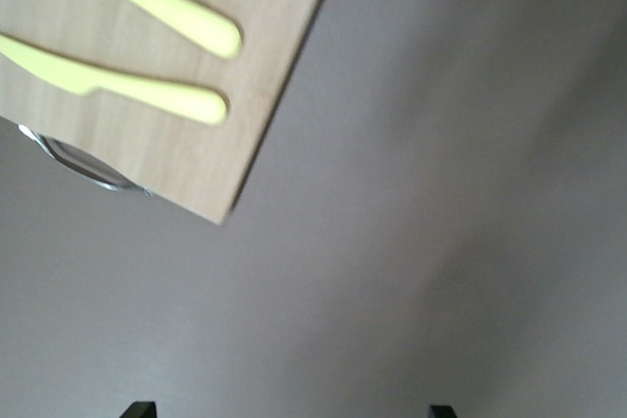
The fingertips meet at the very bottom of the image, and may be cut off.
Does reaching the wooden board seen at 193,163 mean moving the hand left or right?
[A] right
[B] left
B
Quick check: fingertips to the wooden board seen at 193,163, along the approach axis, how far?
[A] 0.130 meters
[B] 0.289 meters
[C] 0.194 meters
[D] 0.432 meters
C
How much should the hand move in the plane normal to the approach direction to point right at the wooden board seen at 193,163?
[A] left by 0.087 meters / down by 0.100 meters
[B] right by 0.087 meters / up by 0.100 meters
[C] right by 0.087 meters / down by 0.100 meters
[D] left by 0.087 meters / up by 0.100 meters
D
